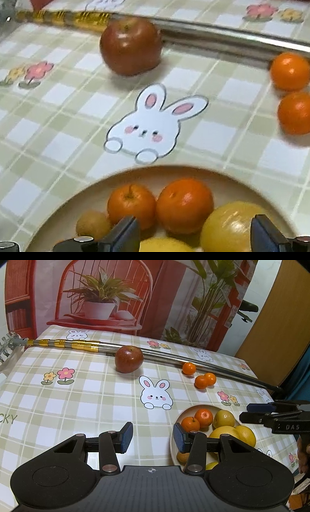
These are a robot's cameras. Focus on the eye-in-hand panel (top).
- From this vantage point, how far off is the red apple at (130, 45)?
- 414 mm
- From this vantage point, how far off is the spot at pixel (113, 165)?
- 356 mm
- From this vantage point, how far off is the beige plate at (66, 211)?
- 298 mm
- From this vantage point, how far off is the spot at pixel (257, 153)?
- 319 mm
- From this vantage point, how far off is the spot at pixel (13, 91)?
- 503 mm
- From this vantage point, how far off is the spot at pixel (20, 126)?
- 444 mm
